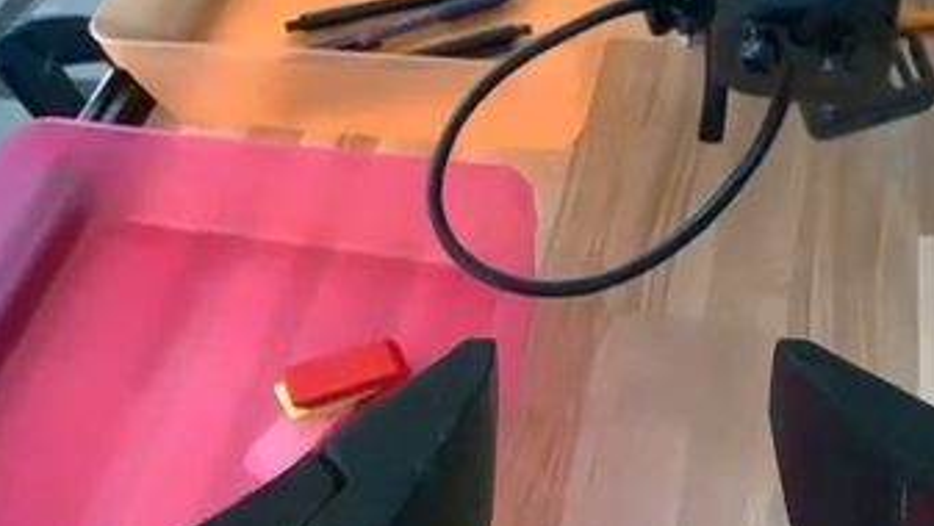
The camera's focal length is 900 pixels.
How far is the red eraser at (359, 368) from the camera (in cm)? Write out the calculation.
Actual size ≈ 5.3 cm
Opposite edges: (278, 396), (404, 354)
Apparent size = √((404 − 278)² + (396 − 354)²) = 133 px
Depth = focal length × actual size / apparent size = 900 × 5.3 / 133 = 35.9 cm
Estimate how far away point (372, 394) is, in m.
0.376
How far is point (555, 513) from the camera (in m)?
0.346
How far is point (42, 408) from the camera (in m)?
0.398
